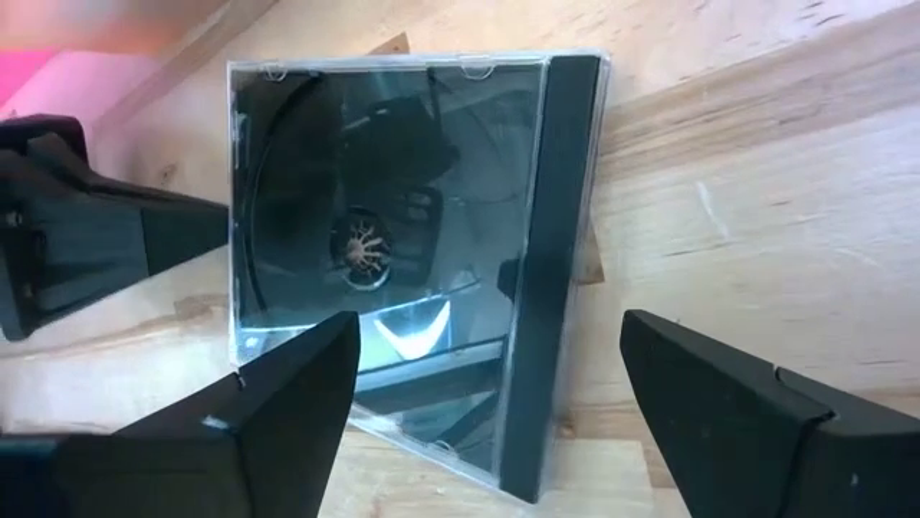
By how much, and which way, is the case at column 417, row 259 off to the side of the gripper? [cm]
2.3 cm to the left or so.
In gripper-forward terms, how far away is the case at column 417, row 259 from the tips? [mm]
Still 44 mm.
